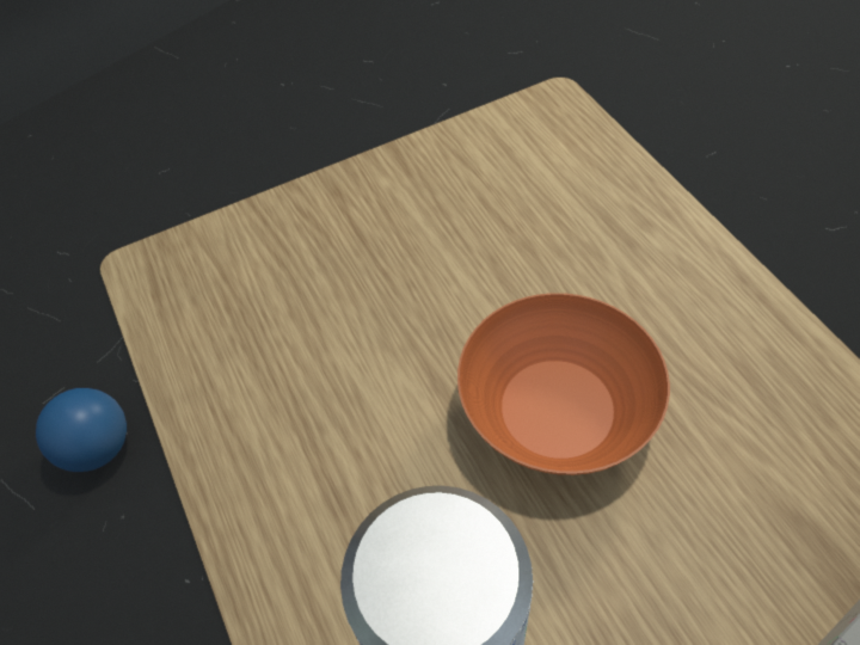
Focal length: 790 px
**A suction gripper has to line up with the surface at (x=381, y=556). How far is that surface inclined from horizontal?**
Around 0 deg

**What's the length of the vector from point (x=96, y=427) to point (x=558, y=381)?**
Around 22.2 centimeters

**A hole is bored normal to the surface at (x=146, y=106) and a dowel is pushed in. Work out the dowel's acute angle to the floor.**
Around 90 deg

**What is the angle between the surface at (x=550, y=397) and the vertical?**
Around 90 deg

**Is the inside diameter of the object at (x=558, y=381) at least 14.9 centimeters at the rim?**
Nope

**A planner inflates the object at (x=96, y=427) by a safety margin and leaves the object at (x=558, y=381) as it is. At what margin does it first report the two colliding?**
Around 16.2 centimeters

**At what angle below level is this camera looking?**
Around 54 deg

